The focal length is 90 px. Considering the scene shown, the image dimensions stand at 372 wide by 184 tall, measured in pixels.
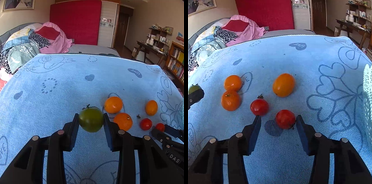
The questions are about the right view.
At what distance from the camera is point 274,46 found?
312 mm

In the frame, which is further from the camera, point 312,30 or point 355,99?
point 312,30

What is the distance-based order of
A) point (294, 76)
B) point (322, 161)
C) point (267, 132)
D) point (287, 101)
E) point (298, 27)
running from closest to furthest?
point (322, 161)
point (267, 132)
point (287, 101)
point (294, 76)
point (298, 27)

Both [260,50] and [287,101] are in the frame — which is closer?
[287,101]

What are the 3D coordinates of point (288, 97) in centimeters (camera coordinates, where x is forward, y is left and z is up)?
(16.1, -1.5, -0.9)

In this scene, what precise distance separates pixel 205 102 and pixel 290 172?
9.51 inches

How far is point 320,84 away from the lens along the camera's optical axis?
0.167m

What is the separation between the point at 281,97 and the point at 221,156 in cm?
12.4

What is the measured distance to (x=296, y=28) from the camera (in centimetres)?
252.3

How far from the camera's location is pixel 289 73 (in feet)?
0.663

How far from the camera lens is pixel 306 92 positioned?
0.532 ft

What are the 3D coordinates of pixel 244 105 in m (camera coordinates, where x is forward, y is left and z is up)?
(0.164, 0.066, -0.024)

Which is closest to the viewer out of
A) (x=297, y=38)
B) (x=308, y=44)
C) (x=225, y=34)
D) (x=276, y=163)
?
(x=276, y=163)

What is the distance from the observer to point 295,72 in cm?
19.9

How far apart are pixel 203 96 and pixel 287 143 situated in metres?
0.166

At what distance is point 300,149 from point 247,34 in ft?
5.438

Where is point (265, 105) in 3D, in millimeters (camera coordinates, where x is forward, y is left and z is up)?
(136, 22, -21)

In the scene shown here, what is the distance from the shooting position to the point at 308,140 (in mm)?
68

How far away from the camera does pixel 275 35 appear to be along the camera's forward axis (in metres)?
1.518

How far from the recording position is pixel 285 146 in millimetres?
110

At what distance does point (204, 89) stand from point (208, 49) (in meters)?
0.858

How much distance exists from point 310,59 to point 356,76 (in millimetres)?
128

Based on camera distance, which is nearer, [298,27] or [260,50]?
[260,50]
